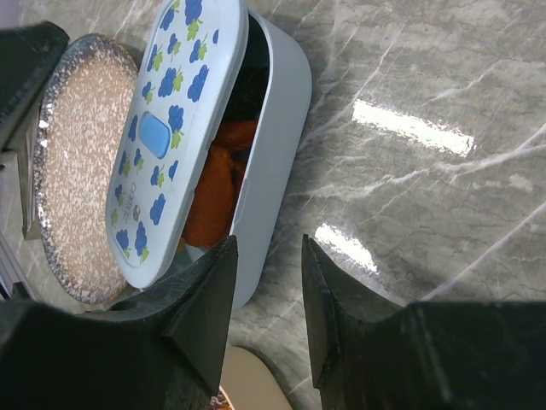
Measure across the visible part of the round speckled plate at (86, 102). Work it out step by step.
Actual size ≈ 27.2 cm
Edges: (74, 297), (90, 34)
Apparent size = sqrt((90 - 74)^2 + (297 - 34)^2) = 263 px
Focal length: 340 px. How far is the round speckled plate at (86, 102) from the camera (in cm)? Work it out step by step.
Depth = focal length * actual size / apparent size = 340 * 27.2 / 263 = 35.2 cm
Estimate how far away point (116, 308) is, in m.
0.072
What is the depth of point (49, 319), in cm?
3.6
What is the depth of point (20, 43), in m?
0.185
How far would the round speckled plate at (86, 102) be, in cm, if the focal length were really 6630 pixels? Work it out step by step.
Depth = focal length * actual size / apparent size = 6630 * 27.2 / 263 = 685.7 cm
